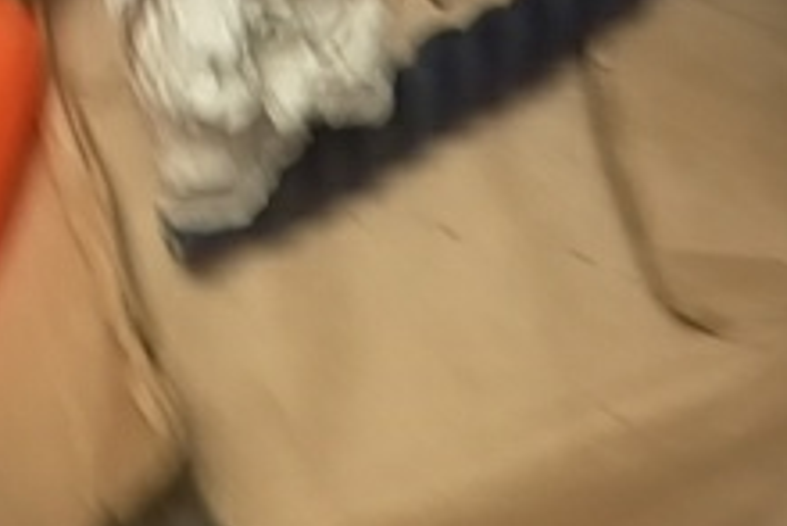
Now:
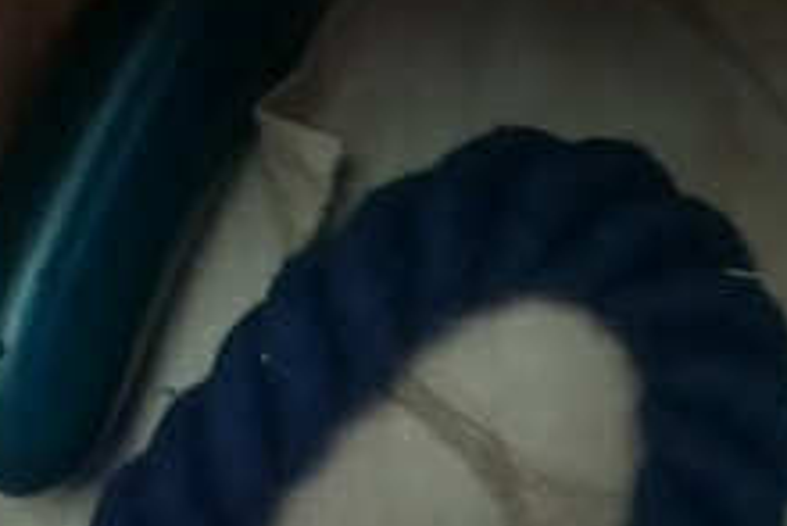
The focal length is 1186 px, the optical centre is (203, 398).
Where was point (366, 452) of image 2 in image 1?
out of view
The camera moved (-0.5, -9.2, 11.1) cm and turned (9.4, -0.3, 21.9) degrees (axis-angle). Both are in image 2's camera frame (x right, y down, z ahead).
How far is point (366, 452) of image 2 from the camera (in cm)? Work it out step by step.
Match in image 1: out of view, so can't triangulate
Depth by eye ≈ 15.5 cm
